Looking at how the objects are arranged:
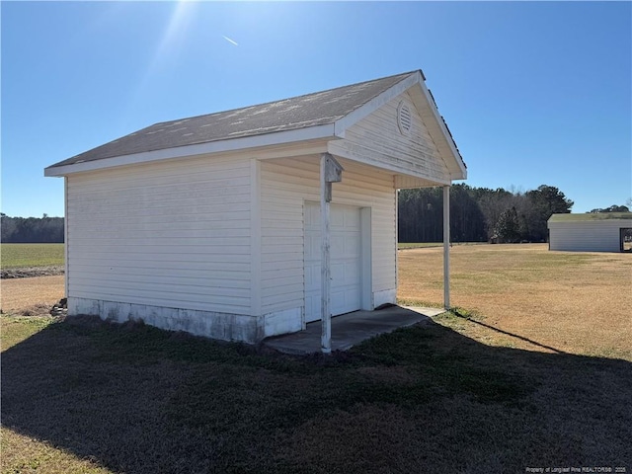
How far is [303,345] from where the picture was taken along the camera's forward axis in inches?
283

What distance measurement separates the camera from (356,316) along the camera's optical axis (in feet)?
32.5

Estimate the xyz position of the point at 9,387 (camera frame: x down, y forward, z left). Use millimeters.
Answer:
(1783, 5629, 3630)

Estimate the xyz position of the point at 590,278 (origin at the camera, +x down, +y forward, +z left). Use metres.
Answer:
(1.60, 18.17, -10.47)

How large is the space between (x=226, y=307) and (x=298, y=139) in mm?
3022

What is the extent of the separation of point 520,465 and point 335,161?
4.36m

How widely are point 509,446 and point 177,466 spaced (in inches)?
106

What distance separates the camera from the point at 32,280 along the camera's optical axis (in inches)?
750

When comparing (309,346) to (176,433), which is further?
(309,346)

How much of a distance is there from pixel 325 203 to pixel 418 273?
16.6 m

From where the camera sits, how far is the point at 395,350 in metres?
7.27

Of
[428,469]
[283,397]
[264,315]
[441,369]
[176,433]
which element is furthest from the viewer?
[264,315]

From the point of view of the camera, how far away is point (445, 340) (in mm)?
8125

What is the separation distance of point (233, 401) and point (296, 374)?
3.80 ft

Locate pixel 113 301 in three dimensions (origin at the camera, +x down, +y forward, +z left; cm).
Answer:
(128, 941, 401)

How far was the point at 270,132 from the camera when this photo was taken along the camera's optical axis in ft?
22.3

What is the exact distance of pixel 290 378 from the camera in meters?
5.84

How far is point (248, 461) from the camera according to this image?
3.71 meters

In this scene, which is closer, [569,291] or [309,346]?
[309,346]

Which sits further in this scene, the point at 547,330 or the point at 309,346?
the point at 547,330

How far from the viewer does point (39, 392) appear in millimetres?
5426

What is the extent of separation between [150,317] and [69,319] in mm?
2292

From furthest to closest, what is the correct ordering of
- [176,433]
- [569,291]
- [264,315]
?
[569,291], [264,315], [176,433]
